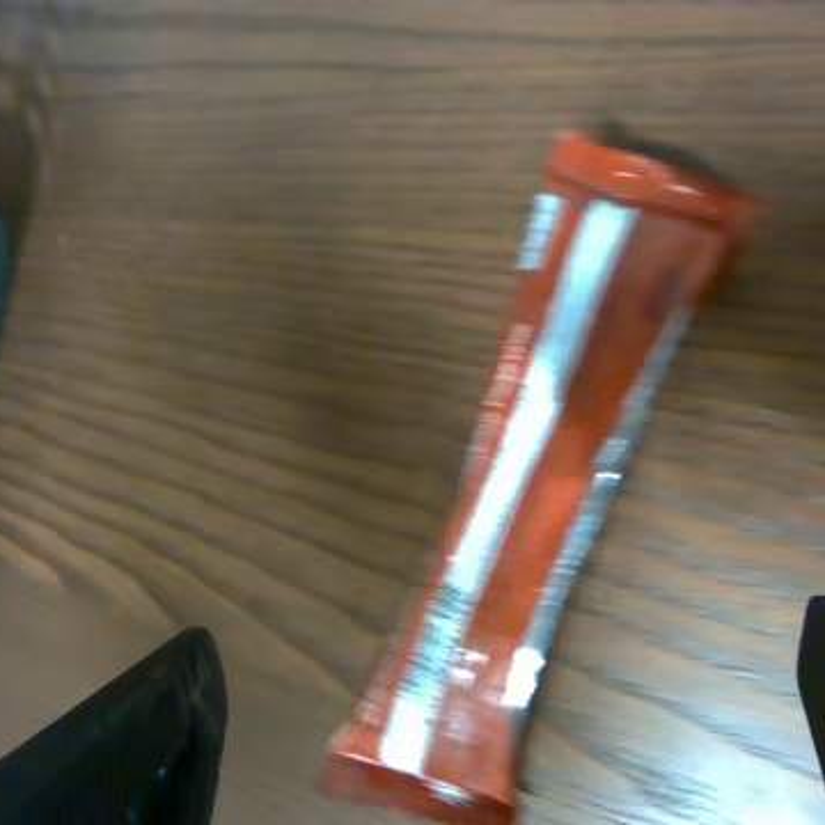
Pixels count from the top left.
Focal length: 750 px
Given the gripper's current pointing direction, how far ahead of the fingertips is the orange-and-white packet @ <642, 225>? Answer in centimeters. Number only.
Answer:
10.5
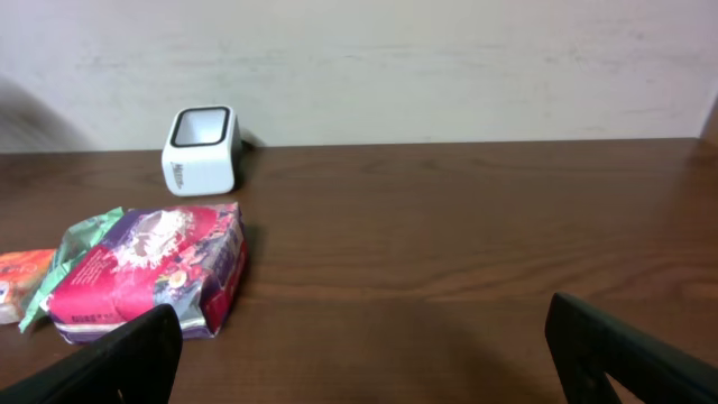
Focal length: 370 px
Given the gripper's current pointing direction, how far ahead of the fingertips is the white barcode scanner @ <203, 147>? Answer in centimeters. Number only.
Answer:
37.5
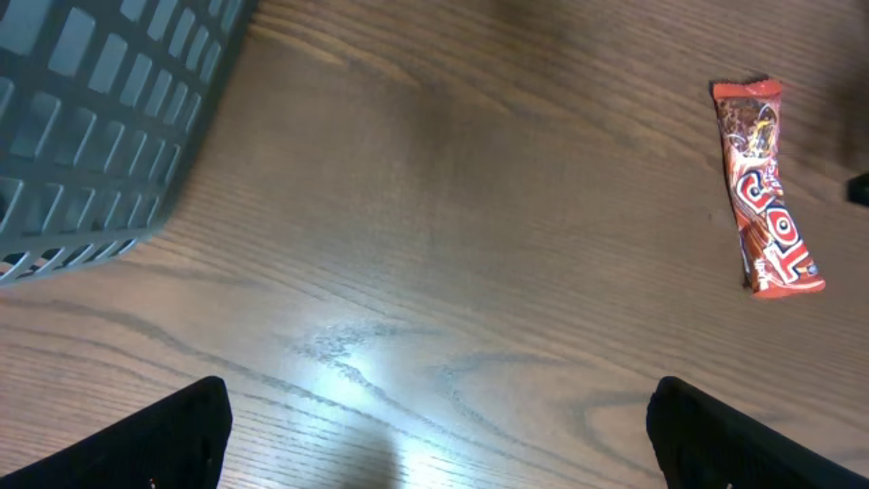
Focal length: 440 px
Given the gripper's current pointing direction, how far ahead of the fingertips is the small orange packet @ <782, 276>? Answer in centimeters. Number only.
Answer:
24.1
